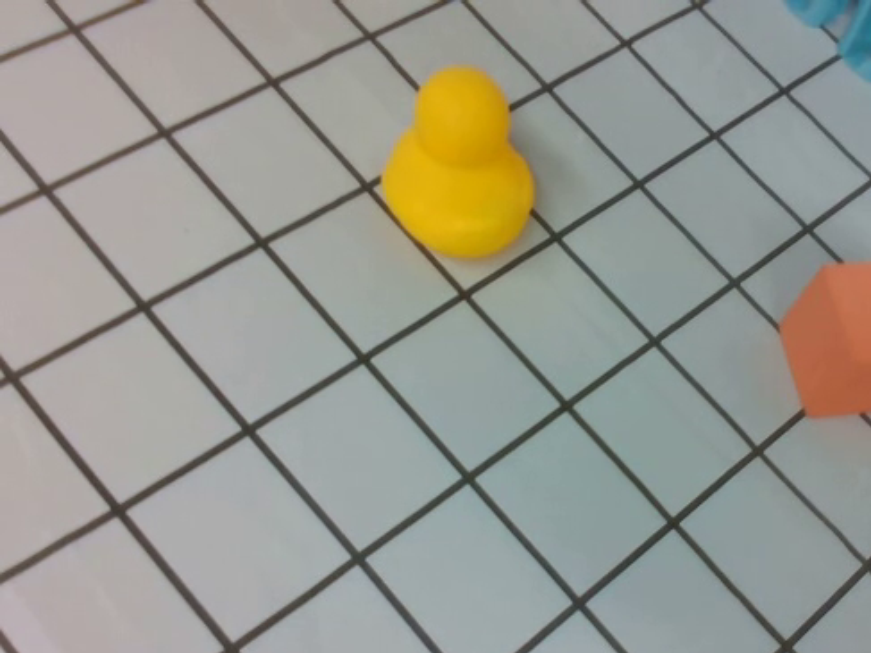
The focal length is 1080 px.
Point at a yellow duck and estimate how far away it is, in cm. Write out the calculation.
Position in the image: (455, 179)
Opposite edges: (432, 247), (500, 93)
Size in the image = √((500 − 432)² + (247 − 93)²) = 168 px
Actual size ≈ 5.3 cm
Depth = focal length × actual size / size in the image = 1080 × 5.3 / 168 = 34.1 cm
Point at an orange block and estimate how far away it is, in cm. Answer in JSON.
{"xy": [868, 339], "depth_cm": 33.0}
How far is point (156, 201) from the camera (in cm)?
34.0
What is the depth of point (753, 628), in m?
0.321
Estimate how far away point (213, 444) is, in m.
0.311
